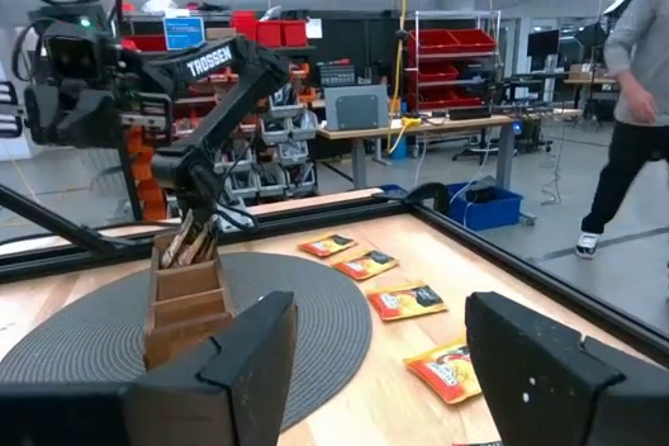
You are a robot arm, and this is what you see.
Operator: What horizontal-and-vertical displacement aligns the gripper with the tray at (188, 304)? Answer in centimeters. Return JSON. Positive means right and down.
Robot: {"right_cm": -16.4, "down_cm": 15.8}
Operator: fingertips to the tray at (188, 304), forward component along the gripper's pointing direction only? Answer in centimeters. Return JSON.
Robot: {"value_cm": 25.8}
